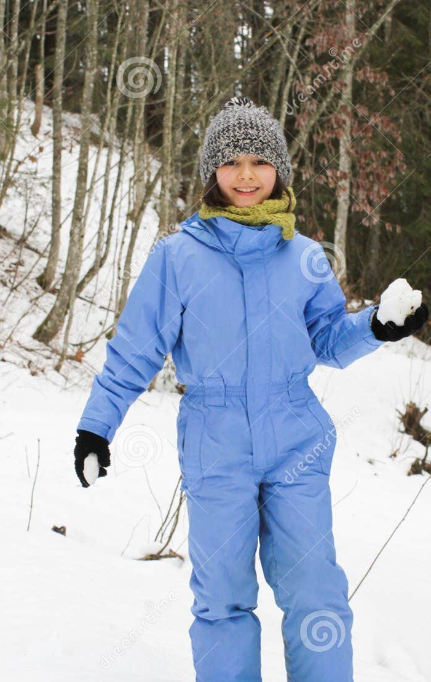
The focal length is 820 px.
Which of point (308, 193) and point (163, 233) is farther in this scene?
point (308, 193)

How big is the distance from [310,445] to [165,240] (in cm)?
68

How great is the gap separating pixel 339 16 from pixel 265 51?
9.35 feet

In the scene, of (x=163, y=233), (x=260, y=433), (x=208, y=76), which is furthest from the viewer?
(x=208, y=76)

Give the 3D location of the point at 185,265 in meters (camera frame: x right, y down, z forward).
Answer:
(-0.08, -0.20, 2.17)

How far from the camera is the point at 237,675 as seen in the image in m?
2.08

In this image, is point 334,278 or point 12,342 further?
point 12,342

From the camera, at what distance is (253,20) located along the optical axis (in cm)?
1250

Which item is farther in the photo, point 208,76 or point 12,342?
point 208,76

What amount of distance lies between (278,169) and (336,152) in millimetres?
11486

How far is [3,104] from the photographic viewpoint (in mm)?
10348

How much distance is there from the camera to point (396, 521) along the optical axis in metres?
5.06

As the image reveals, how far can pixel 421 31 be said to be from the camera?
46.9 feet

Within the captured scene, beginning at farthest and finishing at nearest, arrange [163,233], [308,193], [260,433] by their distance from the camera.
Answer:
[308,193]
[163,233]
[260,433]

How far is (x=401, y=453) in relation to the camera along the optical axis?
300 inches

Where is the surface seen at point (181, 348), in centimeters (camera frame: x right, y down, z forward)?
(-9, 2, 221)

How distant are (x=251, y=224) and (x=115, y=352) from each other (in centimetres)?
50

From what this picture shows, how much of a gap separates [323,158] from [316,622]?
10.6 metres

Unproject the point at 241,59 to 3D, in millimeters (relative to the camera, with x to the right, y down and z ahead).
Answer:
(337, -3645, 10707)

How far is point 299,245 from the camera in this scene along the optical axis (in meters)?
2.29

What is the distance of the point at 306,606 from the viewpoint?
81.8 inches

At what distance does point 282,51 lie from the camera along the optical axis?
12432 millimetres

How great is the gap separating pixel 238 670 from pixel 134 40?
977 centimetres
